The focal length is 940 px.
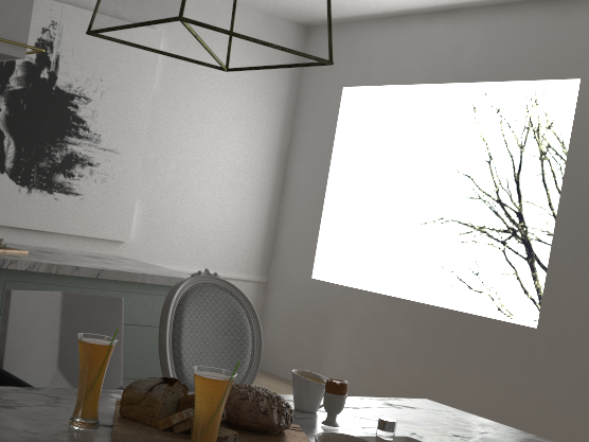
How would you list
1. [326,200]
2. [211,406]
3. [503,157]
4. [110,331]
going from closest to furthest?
[211,406] → [110,331] → [503,157] → [326,200]

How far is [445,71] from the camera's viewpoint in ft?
18.2

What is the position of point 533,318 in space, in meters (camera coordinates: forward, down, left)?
(5.37, 0.54, -1.32)

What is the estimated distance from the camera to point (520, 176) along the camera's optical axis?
5.56 meters

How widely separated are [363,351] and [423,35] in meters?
1.92

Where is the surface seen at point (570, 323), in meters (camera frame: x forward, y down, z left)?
(4.72, 0.50, -1.33)

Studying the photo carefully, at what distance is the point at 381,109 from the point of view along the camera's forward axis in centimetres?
649

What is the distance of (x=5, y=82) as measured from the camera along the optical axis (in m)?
5.17

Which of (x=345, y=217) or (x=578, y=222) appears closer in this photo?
(x=578, y=222)

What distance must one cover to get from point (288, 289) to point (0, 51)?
320cm

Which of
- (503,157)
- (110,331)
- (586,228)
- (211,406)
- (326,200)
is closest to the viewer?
(211,406)

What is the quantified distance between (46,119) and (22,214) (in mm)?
568

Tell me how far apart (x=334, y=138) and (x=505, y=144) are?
111cm

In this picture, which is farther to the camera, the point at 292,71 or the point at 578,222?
the point at 292,71

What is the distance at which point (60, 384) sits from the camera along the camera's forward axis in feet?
7.59

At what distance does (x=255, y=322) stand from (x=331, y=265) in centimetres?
349

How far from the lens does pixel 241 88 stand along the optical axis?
6.24m

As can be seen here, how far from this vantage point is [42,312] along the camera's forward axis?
227 cm

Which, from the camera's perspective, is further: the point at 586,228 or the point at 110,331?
the point at 586,228

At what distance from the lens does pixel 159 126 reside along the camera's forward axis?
5.87 metres

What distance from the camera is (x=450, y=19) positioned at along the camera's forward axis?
5.57 m

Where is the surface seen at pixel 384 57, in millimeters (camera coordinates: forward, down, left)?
(5949, -1008, -547)

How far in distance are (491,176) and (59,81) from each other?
2.59 meters
